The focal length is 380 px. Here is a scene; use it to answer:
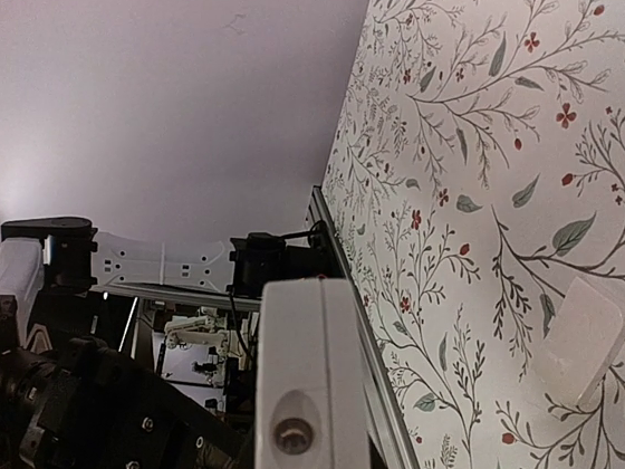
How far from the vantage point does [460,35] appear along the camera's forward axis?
279 mm

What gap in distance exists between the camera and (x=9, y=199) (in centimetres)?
65.8

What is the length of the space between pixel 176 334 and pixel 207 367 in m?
2.744

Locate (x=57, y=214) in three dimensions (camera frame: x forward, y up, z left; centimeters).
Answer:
(69.6, 4.2, 55.0)

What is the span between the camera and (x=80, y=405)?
0.436 ft

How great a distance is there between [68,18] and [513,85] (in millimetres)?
699

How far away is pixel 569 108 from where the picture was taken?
16.8cm

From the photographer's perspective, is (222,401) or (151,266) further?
(222,401)

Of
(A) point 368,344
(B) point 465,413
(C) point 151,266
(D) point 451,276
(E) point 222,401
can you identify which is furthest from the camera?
(E) point 222,401

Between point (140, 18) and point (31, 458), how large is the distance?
658 mm

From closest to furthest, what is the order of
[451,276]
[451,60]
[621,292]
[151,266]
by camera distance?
[621,292] < [451,276] < [451,60] < [151,266]

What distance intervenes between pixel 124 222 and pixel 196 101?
0.985ft

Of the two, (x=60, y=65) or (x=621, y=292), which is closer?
(x=621, y=292)

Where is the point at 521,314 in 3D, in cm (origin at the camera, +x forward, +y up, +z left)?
(19.3, -4.6, -12.0)

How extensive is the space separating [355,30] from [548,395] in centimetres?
61.9

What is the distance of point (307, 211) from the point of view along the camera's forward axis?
773 mm

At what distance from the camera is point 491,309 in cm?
22.0

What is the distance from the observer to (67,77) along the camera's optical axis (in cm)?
56.3

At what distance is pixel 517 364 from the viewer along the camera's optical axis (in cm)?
18.9

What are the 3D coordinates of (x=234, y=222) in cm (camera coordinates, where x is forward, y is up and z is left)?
(76.6, 2.4, 15.8)

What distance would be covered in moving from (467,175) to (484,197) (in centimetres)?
2.9

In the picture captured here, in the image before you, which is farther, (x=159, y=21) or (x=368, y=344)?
(x=159, y=21)

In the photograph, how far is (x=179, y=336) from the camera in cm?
138.4
